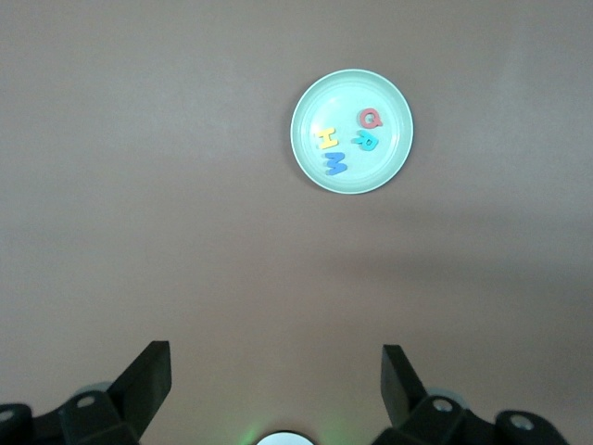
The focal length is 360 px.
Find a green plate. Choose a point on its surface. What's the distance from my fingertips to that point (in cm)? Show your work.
Where the fingertips would meet: pixel (276, 362), depth: about 16.4 cm
Green plate: pixel (389, 167), depth: about 60.5 cm
Forward = object depth - fingertip depth = 60.5 - 16.4 = 44.1 cm
Right of the fingertips: about 16.2 cm
Down from the fingertips: about -16.2 cm
Total distance = sqrt(forward^2 + right^2 + down^2) = sqrt(44.1^2 + 16.2^2 + (-16.2)^2) = 49.7 cm
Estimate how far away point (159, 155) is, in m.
0.633
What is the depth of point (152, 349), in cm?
14.9
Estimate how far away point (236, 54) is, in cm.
59.7
